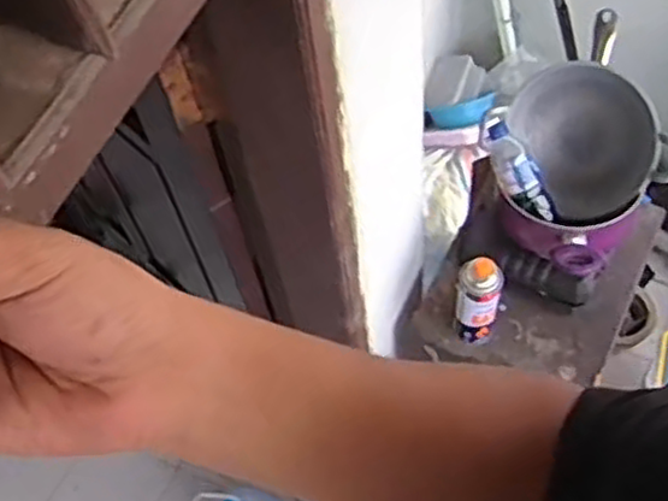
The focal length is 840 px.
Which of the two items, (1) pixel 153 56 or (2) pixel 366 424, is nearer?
(2) pixel 366 424

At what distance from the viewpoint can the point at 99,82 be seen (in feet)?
1.61

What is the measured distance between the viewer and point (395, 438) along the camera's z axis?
1.181 ft

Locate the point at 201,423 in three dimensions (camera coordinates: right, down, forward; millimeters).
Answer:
(-45, 59, 290)

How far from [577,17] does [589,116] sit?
4.087ft

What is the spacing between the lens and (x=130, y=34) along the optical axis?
1.665 feet

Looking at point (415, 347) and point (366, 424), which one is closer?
point (366, 424)

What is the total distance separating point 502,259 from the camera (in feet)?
4.63

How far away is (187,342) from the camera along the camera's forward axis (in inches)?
10.92

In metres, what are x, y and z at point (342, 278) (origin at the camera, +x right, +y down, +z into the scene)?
(0.012, 0.036, 1.063)

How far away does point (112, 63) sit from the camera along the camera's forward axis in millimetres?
495

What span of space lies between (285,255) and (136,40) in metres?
0.58

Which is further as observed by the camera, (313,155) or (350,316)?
(350,316)

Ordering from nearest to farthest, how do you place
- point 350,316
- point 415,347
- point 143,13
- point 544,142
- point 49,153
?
point 49,153
point 143,13
point 350,316
point 544,142
point 415,347

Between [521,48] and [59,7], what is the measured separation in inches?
86.04

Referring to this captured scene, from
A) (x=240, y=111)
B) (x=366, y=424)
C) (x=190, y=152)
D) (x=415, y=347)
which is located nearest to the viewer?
(x=366, y=424)

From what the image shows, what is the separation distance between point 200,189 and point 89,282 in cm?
81.0

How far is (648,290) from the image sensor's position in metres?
2.67

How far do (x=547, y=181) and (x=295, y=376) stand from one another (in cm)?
106.5

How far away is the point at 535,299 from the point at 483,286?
0.555 feet

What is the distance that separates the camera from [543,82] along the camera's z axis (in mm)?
1268

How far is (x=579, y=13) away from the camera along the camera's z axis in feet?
7.92

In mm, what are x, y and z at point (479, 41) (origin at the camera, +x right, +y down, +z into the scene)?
(434, -618, 2484)
